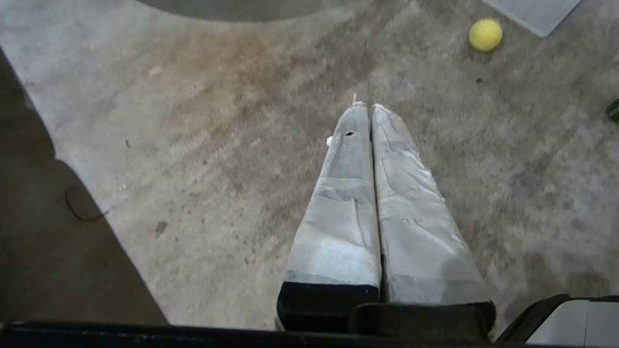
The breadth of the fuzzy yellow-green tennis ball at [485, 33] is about 2.7 inches.
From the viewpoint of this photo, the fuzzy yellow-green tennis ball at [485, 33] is 31.3 inches away.
